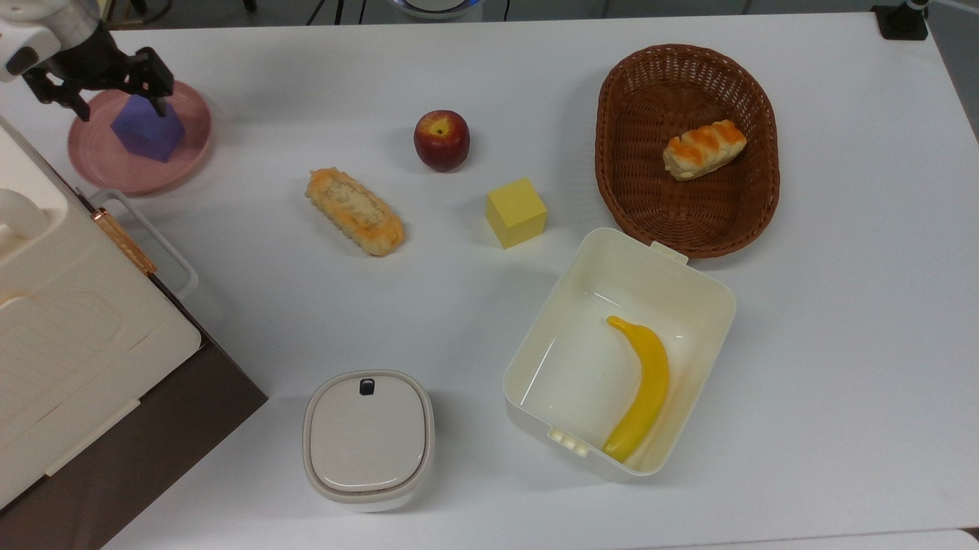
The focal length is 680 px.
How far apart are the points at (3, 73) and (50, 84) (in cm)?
15.9
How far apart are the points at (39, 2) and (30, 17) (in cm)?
2.0
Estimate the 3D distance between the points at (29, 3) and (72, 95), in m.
0.178
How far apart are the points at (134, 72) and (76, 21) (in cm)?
13.5
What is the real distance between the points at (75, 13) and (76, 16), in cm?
0.4
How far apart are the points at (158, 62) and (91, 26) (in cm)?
10.2
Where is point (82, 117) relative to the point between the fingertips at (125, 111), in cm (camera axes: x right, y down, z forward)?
-4.4, 1.1, -1.8
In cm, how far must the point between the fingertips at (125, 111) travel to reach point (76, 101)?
5.4
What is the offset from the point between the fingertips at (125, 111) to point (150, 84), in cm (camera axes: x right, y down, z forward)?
4.9, -2.4, -3.6
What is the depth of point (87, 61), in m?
0.716
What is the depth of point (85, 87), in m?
0.786
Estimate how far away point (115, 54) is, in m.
0.748
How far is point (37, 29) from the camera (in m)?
0.646
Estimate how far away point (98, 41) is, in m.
0.715
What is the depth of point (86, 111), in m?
0.841
